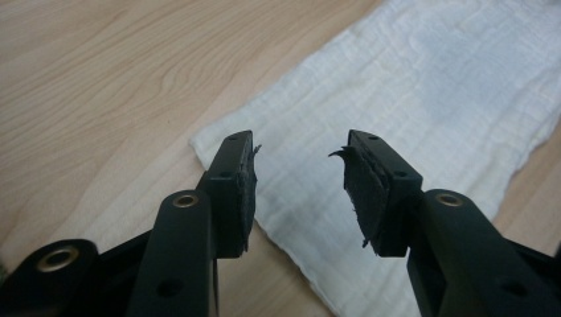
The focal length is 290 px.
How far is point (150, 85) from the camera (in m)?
0.179
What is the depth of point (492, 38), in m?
0.215
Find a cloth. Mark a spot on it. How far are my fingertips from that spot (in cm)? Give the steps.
Where the fingertips would meet: at (306, 174), depth ≈ 11.2 cm
Cloth: at (397, 119), depth ≈ 17.7 cm
Forward = object depth − fingertip depth = 17.7 − 11.2 = 6.5 cm
Right of the fingertips ≈ 6.3 cm
Down from the fingertips ≈ -3.1 cm
Straight-line distance = √(forward² + right² + down²) = √(6.5² + 6.3² + (-3.1)²) = 9.6 cm
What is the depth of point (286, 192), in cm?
15.3
